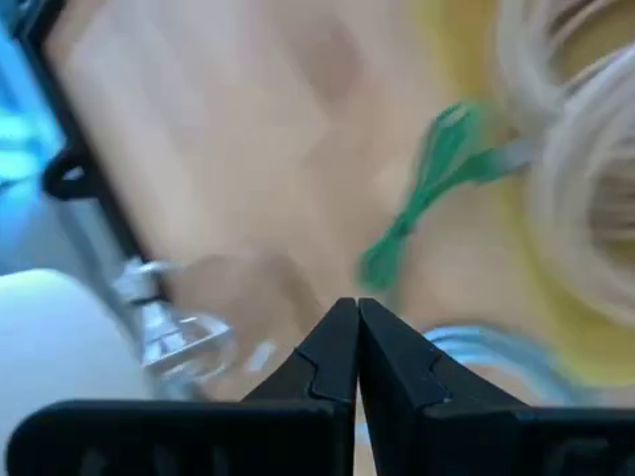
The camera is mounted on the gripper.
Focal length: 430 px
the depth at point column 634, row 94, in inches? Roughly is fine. 8 inches.
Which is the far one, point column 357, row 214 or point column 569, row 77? Point column 357, row 214.
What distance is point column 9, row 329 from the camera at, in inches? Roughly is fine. 7 inches.
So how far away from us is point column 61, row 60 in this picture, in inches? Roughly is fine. 19 inches.
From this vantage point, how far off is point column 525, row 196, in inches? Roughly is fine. 11 inches.
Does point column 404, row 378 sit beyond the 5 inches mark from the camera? Nope.
